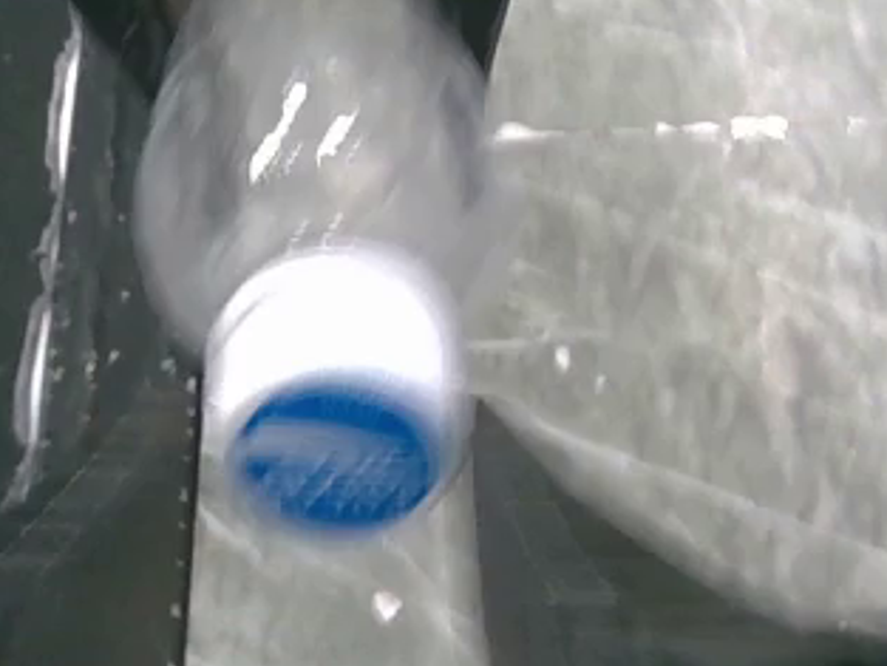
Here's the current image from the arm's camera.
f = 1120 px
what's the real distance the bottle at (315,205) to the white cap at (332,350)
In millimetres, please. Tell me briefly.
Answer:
Close to 27mm.
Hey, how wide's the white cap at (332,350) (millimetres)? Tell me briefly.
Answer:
The white cap at (332,350): about 31mm.
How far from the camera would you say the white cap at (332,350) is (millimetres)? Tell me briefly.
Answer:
Maybe 126mm.
